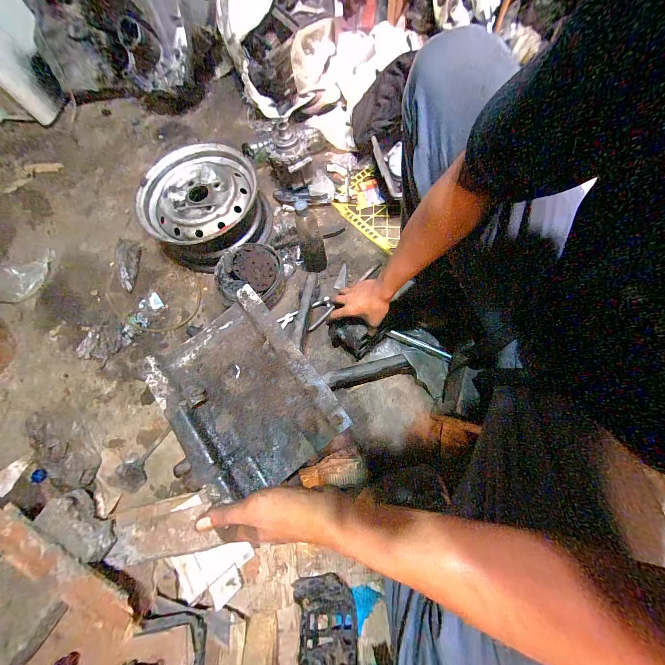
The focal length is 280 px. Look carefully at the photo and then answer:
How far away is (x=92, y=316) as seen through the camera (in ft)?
2.772

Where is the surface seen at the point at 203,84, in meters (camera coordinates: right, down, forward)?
(-0.435, -0.838, 0.958)

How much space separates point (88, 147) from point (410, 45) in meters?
1.121

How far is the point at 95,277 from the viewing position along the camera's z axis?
0.883m

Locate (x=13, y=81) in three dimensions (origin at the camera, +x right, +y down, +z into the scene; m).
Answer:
(-1.064, -0.835, 0.943)

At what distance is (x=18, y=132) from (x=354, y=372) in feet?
5.079

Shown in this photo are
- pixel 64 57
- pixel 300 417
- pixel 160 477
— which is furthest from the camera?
pixel 64 57

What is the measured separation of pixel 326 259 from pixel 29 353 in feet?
2.937

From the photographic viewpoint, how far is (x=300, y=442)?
1.116 feet

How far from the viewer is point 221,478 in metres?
0.321

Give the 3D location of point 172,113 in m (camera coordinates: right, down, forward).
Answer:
(-0.580, -0.791, 1.024)

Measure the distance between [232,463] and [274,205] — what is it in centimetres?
81.8

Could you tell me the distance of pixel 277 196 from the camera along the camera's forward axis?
0.921 meters

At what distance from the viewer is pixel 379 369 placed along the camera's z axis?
0.675 meters

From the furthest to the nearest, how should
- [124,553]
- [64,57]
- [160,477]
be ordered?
[64,57], [160,477], [124,553]

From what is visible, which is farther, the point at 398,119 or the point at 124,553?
the point at 398,119

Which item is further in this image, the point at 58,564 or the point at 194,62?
the point at 194,62

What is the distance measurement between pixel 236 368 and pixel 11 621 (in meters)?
0.725

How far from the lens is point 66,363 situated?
31.67 inches

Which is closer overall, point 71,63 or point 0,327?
point 0,327

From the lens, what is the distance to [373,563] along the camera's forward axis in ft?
0.770

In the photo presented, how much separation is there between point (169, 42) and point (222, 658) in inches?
62.89

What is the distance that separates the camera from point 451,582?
0.217 m
